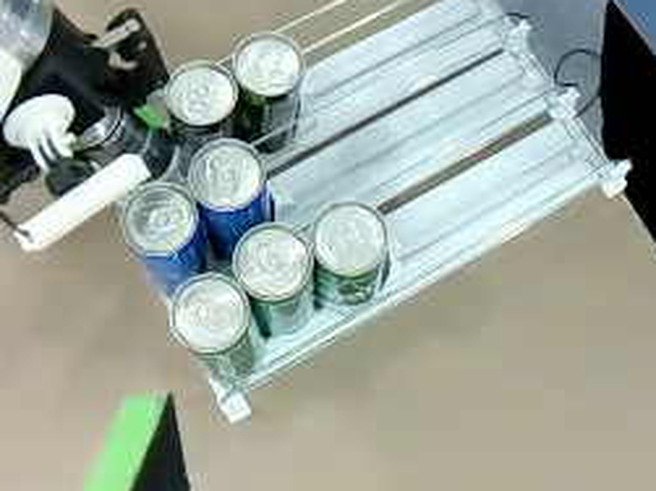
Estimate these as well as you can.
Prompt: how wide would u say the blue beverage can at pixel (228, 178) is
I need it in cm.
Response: That'd be about 4.5 cm.

